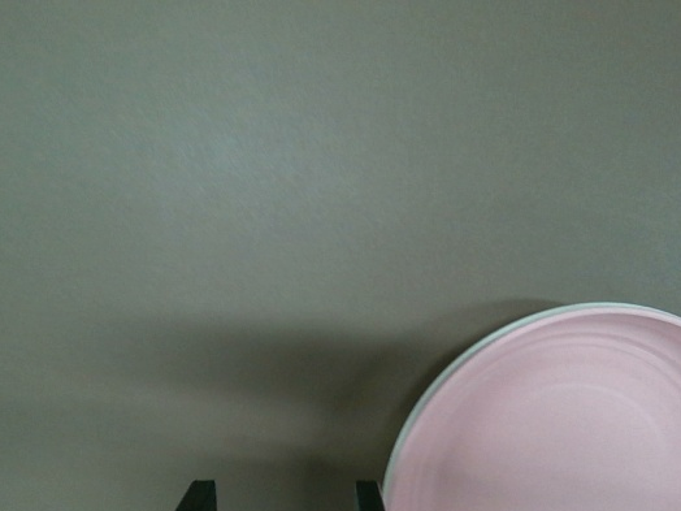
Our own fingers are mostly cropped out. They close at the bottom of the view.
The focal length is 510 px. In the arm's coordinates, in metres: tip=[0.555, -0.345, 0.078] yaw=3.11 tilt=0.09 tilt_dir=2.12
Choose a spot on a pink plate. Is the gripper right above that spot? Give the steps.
Pink plate: at (564, 449)
Where the gripper would land: (286, 417)
Gap right in the image ≈ 0.137 m
Gap up in the image ≈ -0.020 m
Image right, in the arm's axes = (cos(yaw), sin(yaw)) = (cos(3.11), sin(3.11)) = (-1.000, 0.032)
Image up, in the arm's axes = (-sin(yaw), cos(yaw)) = (-0.032, -1.000)
Move = gap right · image right + gap up · image up = 0.137 · (-1.000, 0.032) + (-0.020) · (-0.032, -1.000) = (-0.136, 0.024) m
New position = tip + move = (0.555, -0.345) + (-0.136, 0.024) = (0.419, -0.321) m
Length of the move = √((-0.136)² + 0.024²) = 0.138 m
Lined up (within 0.02 m)? 0.138 ≥ 0.02, so no
